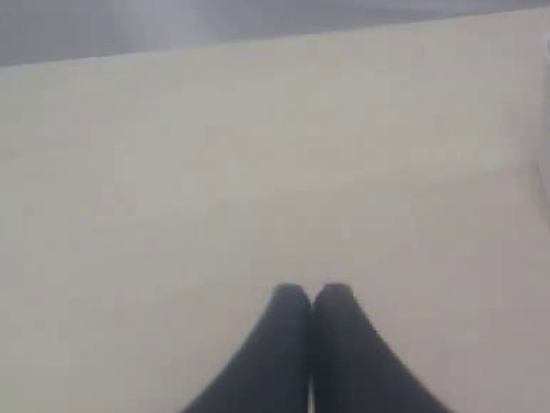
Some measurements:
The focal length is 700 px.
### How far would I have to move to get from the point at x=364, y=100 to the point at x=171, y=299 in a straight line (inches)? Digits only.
10.5

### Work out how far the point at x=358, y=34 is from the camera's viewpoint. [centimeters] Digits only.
71.4

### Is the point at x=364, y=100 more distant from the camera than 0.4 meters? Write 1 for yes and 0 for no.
1

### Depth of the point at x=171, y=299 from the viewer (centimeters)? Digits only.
41.5

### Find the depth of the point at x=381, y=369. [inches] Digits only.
3.5

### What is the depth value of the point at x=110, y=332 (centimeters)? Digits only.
39.9

